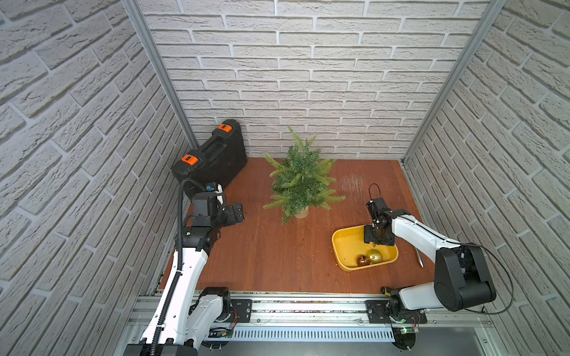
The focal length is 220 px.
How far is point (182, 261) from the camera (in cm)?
46.6
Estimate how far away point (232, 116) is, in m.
1.063
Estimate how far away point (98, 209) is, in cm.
60.6
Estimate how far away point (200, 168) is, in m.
0.855
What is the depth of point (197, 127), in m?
1.115
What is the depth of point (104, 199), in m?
0.624
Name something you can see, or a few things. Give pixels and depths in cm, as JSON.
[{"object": "small green christmas tree", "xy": [301, 182], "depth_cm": 84.1}, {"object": "beige tree pot", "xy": [304, 212], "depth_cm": 96.7}, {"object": "black plastic tool case", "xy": [223, 155], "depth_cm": 95.5}]
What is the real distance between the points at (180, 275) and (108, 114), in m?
0.528
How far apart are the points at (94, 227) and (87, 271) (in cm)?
11.6
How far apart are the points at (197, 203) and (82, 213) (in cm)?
29.9
